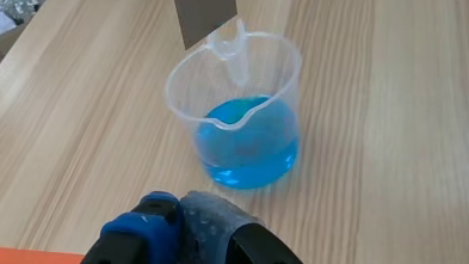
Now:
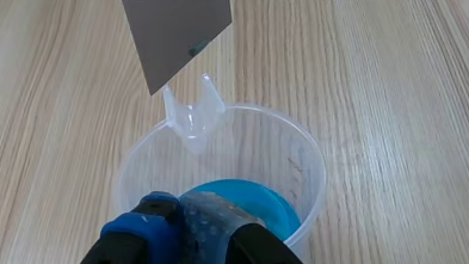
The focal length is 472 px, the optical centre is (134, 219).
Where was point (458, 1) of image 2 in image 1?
out of view
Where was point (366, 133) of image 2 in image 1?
[376, 72]
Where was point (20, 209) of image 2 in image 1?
[111, 127]
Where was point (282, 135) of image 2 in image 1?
[281, 52]
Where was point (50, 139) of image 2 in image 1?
[138, 82]
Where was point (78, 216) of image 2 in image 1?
[150, 131]
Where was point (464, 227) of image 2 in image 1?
[432, 133]
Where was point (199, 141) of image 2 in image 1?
[229, 62]
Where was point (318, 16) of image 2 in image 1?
out of view
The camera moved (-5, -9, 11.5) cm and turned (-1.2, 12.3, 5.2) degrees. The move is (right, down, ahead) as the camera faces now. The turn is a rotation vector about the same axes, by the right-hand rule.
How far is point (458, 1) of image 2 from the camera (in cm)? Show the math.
Match in image 1: out of view, so can't triangulate
Estimated depth: about 35.8 cm
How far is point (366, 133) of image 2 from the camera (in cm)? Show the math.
Match in image 1: (376, 72)
Lens distortion: small
Without the rotation = (376, 72) rotated by (1.2, -12.3, -5.2) degrees = (247, 57)
Parallax in x = 247 - 366 = -119 px
Pixels from centre = 247 - 134 = 113 px
Depth = (focal length * move right - pixels from centre * move ahead) / parallax = (472 * (-5) - 113 * 11.5) / (-119) = (-2360 - 1299.5) / (-119) = -3659.5 / (-119) = 30.8 cm
